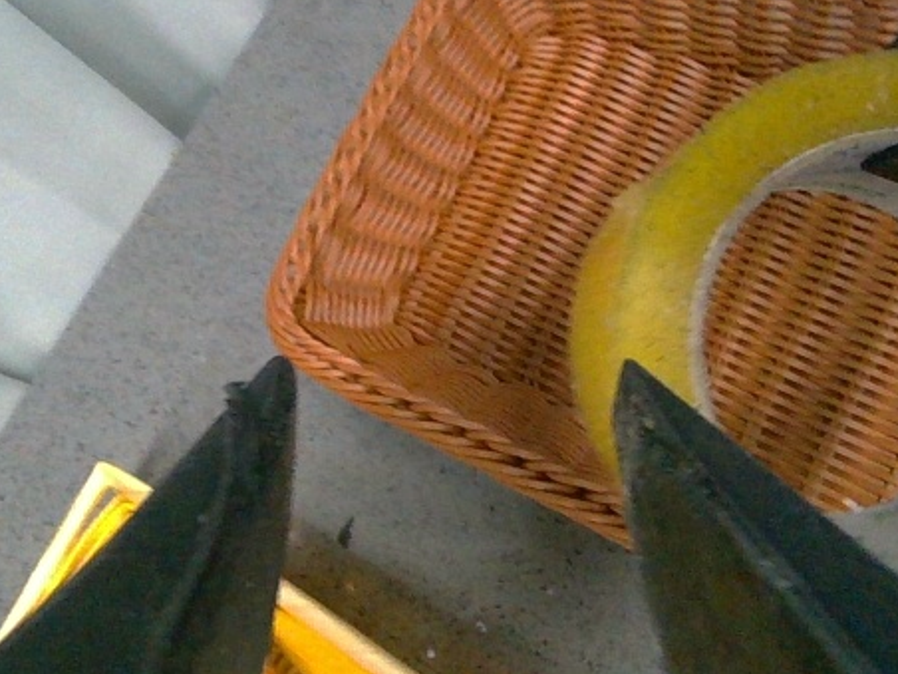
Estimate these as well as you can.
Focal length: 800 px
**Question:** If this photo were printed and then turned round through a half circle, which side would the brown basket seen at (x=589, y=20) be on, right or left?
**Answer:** left

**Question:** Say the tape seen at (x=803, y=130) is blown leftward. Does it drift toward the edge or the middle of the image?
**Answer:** the middle

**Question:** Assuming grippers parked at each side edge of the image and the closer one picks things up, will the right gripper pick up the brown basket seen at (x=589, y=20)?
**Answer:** yes

